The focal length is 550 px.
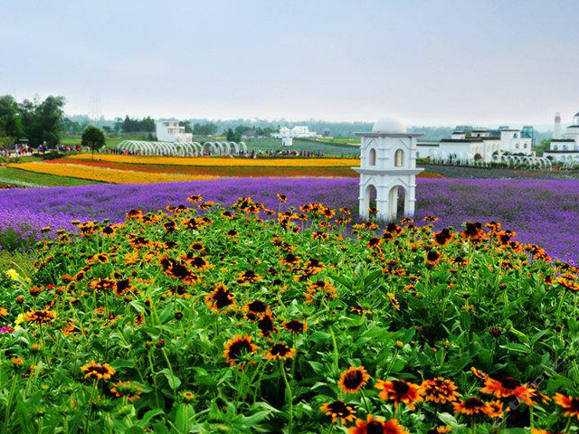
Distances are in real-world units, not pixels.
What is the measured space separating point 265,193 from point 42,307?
42.4 feet

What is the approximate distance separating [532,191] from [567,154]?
2009 inches

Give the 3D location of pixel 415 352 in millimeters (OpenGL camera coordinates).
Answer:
(784, -841, -3422)

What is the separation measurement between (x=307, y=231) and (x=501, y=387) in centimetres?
498

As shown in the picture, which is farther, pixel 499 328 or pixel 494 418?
pixel 499 328

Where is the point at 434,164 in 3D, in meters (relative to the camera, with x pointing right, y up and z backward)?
(12.39, 4.52, -47.02)

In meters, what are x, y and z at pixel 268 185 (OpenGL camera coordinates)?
(-0.74, 1.09, -19.07)

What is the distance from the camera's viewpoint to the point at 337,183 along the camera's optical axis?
20.2m

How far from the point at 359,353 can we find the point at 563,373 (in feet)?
4.74

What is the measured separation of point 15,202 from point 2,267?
398 inches

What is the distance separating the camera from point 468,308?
159 inches

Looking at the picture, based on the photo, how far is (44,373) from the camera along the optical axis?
314 cm

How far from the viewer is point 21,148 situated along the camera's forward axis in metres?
58.9

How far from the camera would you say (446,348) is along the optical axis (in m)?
3.52

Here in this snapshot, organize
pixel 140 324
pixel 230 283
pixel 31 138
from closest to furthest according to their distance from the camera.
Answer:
1. pixel 140 324
2. pixel 230 283
3. pixel 31 138

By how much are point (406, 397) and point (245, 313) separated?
53.6 inches

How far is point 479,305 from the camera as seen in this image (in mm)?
4181

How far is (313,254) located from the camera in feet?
18.7

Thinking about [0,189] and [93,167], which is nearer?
[0,189]

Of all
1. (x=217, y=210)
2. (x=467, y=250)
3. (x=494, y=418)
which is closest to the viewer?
(x=494, y=418)

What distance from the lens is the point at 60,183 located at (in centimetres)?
2742

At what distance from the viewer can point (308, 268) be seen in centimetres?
413
